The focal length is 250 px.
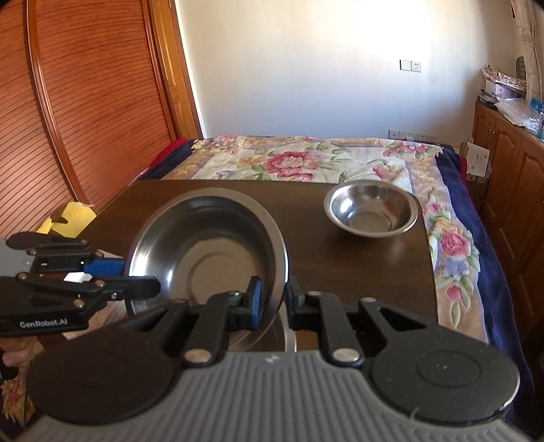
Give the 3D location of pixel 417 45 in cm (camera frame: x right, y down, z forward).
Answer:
(105.2, -131.1, 127.1)

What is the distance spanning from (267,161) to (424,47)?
1.519m

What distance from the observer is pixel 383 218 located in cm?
34.7

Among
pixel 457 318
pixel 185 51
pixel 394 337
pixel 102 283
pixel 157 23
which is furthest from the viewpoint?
pixel 185 51

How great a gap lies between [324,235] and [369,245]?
6.5 cm

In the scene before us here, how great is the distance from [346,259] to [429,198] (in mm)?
708

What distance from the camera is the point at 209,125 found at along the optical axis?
2300mm

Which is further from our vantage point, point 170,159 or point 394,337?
point 170,159

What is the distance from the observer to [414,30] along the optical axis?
1204 millimetres

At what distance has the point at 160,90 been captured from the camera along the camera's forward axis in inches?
44.68

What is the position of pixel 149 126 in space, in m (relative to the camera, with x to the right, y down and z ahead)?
(-0.661, -0.510, 1.143)

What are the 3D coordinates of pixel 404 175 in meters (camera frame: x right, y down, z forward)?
(0.547, -0.200, 0.941)

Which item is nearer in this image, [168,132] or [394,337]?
[394,337]

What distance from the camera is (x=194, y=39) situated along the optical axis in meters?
1.742

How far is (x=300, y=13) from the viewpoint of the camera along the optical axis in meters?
1.407

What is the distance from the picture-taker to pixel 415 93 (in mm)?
1519

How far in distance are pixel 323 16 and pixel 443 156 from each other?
53.63 inches

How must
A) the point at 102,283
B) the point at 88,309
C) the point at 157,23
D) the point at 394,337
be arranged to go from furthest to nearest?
the point at 157,23 > the point at 102,283 > the point at 88,309 > the point at 394,337

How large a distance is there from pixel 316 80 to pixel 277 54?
378 millimetres

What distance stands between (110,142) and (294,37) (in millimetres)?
1532

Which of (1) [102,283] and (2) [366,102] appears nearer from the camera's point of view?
(1) [102,283]

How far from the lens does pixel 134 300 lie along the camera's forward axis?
144mm

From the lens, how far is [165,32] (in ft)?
5.082
